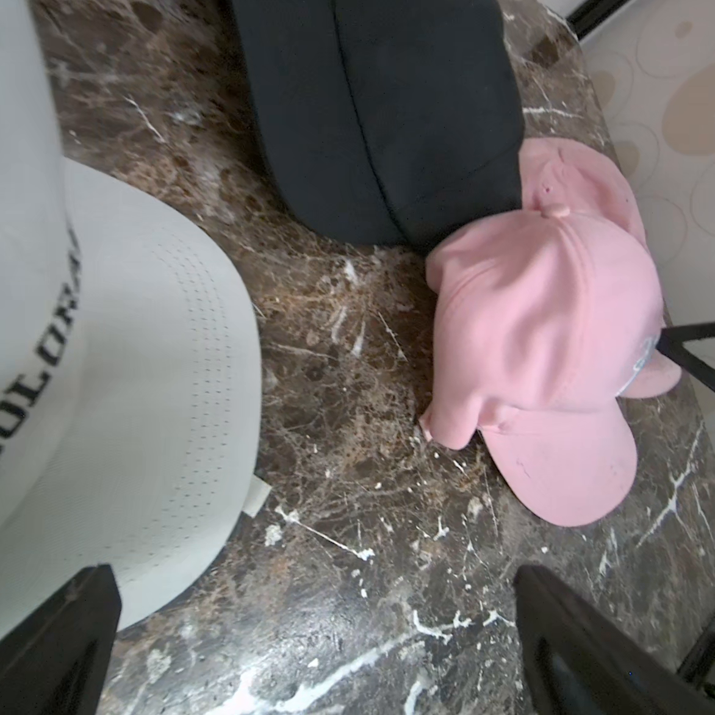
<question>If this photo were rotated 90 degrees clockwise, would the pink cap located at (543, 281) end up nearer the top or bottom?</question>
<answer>Bottom.</answer>
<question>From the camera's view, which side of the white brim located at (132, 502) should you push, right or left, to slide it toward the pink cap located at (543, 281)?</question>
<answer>Left.</answer>
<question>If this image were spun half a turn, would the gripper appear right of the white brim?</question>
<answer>No.</answer>
